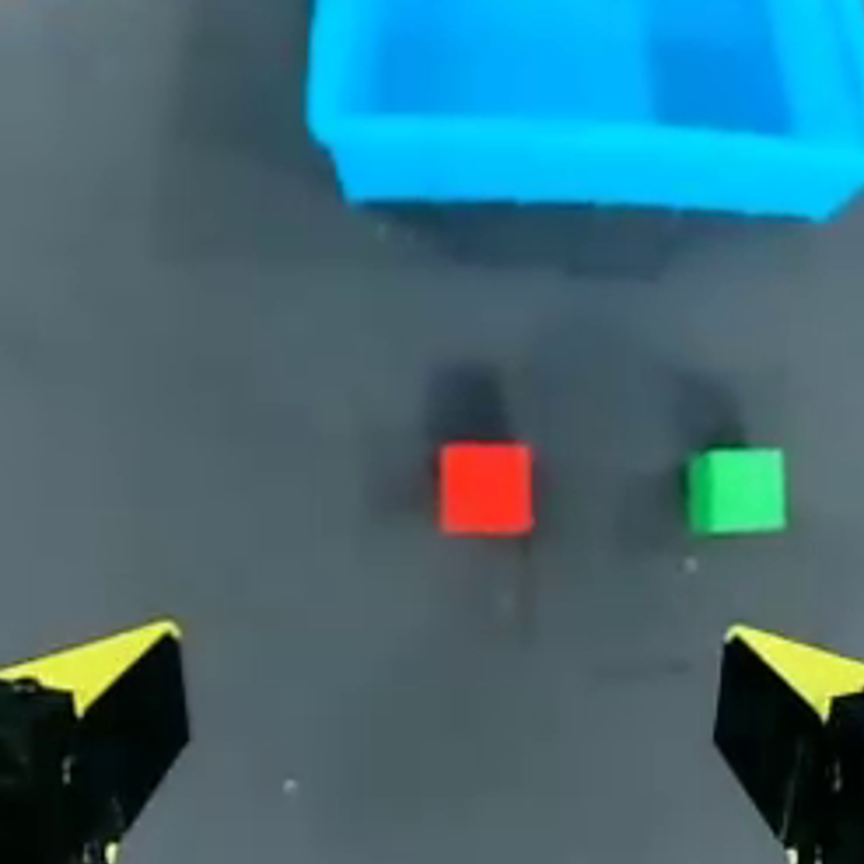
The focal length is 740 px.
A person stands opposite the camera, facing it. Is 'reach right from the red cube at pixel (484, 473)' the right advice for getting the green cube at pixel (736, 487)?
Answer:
No
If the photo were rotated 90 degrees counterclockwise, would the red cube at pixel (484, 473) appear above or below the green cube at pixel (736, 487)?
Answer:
Below
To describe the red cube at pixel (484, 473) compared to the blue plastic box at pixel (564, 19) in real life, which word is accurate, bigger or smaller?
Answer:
Smaller
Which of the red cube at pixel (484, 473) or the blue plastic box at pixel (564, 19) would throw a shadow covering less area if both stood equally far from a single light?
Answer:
The red cube
